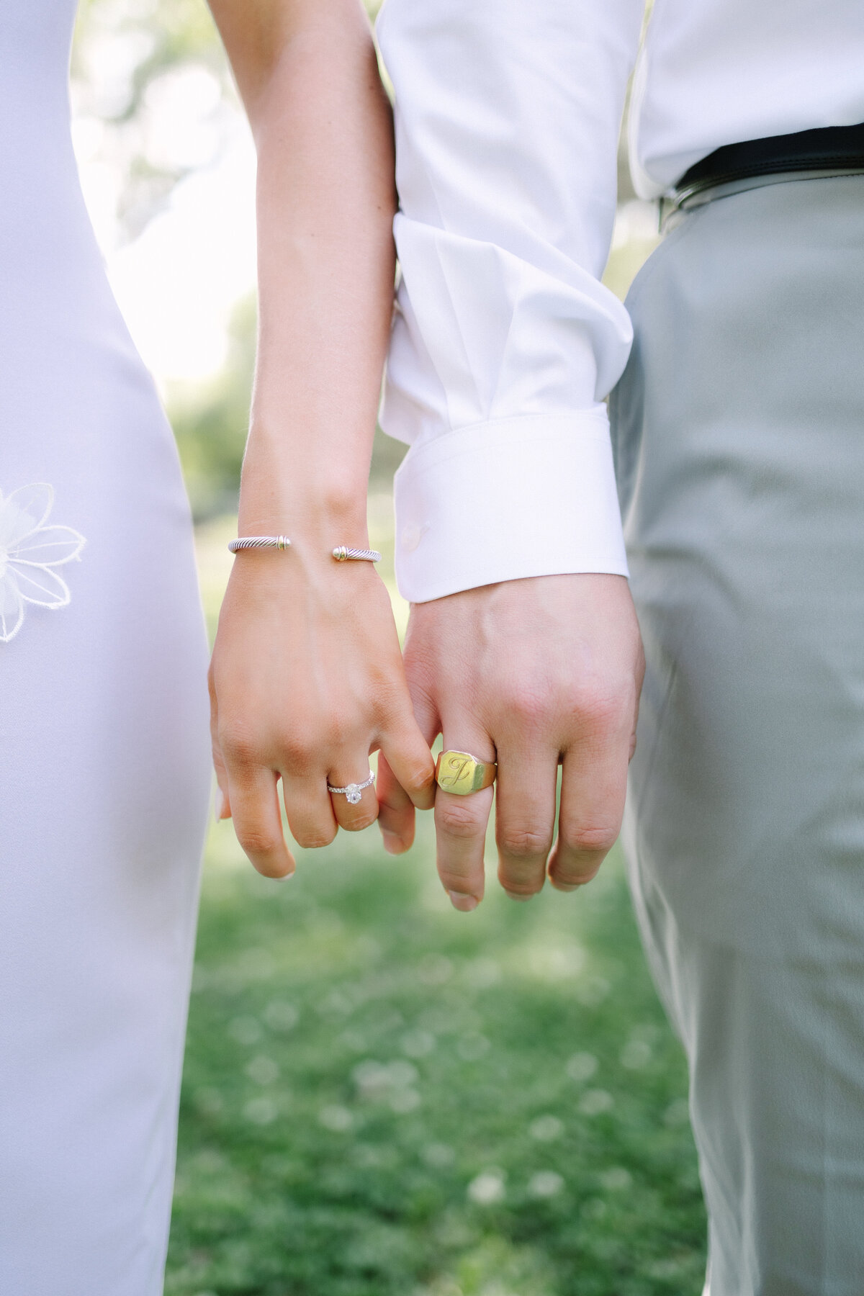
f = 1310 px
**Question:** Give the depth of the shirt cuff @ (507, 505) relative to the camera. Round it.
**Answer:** 21 in.

